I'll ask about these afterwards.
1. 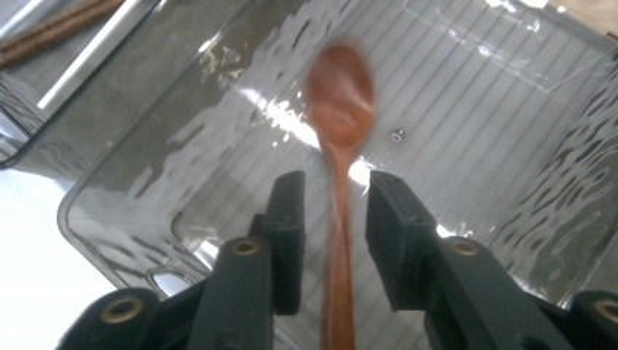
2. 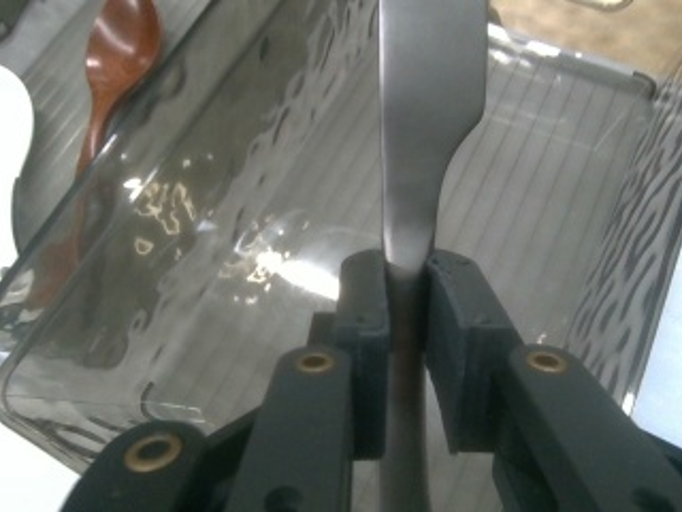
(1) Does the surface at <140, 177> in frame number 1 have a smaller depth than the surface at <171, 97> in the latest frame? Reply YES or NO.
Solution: YES
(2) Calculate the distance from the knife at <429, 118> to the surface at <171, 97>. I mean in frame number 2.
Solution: 4.7 inches
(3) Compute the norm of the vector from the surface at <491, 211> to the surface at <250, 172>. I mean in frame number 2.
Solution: 4.4 inches
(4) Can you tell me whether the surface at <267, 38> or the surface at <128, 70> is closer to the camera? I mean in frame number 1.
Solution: the surface at <128, 70>
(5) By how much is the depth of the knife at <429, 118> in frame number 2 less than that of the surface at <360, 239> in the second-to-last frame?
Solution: 3.8 inches
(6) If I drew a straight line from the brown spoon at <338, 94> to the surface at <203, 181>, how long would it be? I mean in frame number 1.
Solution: 3.8 inches
